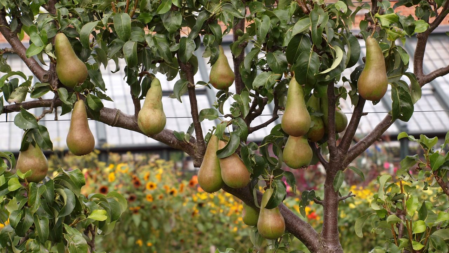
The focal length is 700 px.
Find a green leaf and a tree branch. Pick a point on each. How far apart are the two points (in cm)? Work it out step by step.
Green leaf: pixel (401, 103), depth ≈ 136.4 cm
Tree branch: pixel (115, 121), depth ≈ 146.5 cm
Difference across the image ≈ 57.0 cm
Depth difference = 146.5 - 136.4 = 10.1 cm
Straight-line distance = √(difference across the image² + depth difference²) = √(57.0² + 10.1²) = 57.9 cm
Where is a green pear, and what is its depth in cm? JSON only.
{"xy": [373, 73], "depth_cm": 129.0}
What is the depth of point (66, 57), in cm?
132.8
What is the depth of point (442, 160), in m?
1.424
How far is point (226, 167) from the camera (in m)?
1.334
